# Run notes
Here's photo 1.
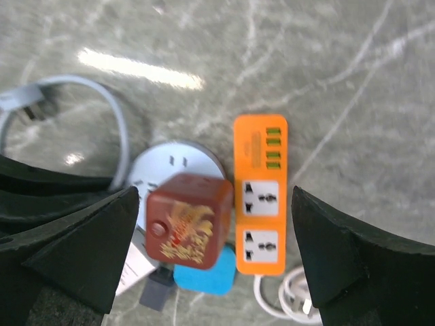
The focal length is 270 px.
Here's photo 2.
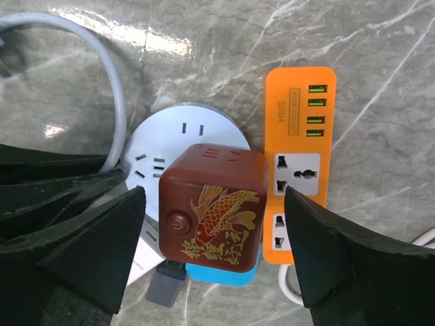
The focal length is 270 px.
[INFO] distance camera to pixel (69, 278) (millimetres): 79
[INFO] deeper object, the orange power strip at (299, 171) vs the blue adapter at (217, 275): blue adapter
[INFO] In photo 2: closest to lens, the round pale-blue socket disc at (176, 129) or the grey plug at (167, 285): round pale-blue socket disc
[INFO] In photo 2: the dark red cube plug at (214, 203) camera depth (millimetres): 135
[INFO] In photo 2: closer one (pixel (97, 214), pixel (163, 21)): pixel (97, 214)
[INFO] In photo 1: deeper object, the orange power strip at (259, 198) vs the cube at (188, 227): orange power strip
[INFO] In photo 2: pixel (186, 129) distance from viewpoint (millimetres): 196
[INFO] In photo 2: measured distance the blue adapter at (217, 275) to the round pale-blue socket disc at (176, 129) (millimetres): 141
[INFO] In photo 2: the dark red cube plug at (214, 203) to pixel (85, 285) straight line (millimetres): 66
